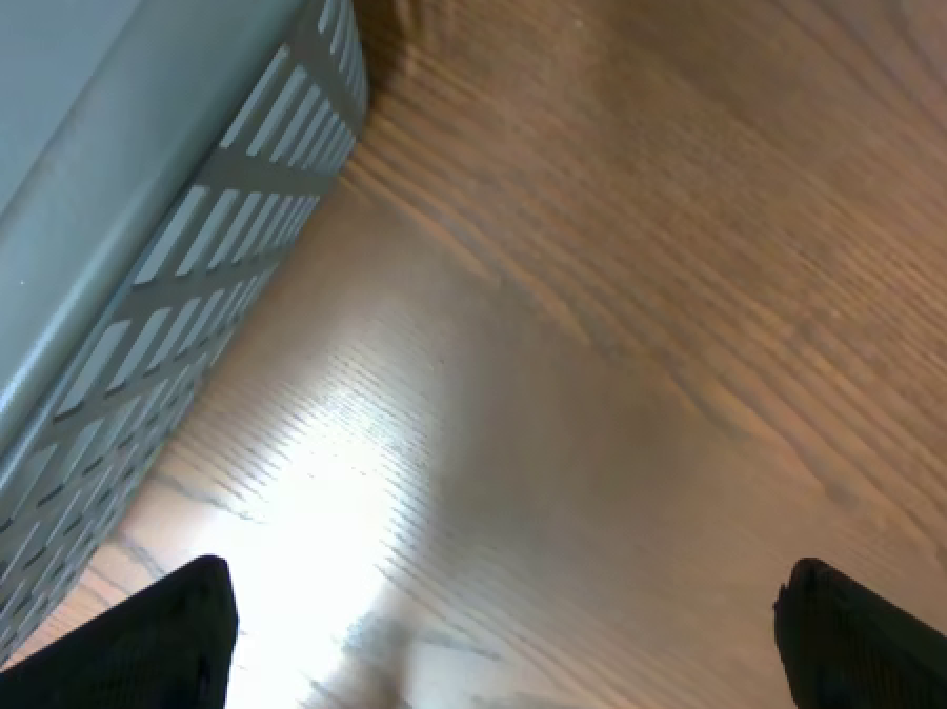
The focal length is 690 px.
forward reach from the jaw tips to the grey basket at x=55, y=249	3.5 cm.
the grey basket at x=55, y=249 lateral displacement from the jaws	7.1 cm left.
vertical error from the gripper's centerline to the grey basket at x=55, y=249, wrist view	3.9 cm up.
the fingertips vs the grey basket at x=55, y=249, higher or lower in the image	Lower.
